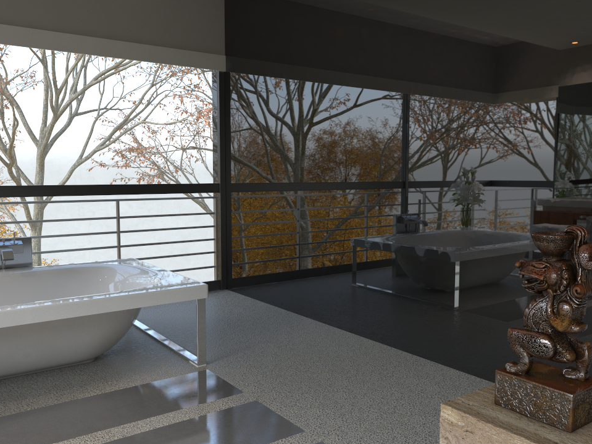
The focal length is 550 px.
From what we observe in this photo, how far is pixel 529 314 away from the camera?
3.61ft

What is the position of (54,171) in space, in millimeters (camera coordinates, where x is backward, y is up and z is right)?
(-6067, 557, -2690)

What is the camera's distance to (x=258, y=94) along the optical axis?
4.91 meters

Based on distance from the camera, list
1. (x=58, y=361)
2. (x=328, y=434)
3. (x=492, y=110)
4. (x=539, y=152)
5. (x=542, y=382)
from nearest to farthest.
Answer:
(x=542, y=382) → (x=328, y=434) → (x=539, y=152) → (x=492, y=110) → (x=58, y=361)

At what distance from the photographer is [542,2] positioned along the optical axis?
108 inches

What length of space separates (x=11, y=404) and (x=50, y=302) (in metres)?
0.54

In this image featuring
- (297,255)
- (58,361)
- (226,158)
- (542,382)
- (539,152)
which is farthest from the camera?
(226,158)

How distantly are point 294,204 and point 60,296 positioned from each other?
1920 mm

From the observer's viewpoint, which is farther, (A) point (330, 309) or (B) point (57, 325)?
(A) point (330, 309)

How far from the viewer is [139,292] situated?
3.10 metres

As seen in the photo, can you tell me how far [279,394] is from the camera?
2926 mm

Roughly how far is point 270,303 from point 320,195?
122 centimetres

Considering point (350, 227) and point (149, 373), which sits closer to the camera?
point (149, 373)

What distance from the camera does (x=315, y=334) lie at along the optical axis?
158 inches

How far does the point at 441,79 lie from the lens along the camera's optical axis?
328 cm

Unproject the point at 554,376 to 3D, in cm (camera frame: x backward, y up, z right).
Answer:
(-109, -31, 51)

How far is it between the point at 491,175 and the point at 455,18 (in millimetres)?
941

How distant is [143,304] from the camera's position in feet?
10.1

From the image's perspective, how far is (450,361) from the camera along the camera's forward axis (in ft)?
10.9

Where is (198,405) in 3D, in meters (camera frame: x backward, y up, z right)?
(-2.78, -0.93, -0.50)

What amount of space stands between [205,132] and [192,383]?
5090 millimetres

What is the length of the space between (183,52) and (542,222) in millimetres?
3619

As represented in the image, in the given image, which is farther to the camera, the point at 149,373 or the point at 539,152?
the point at 149,373
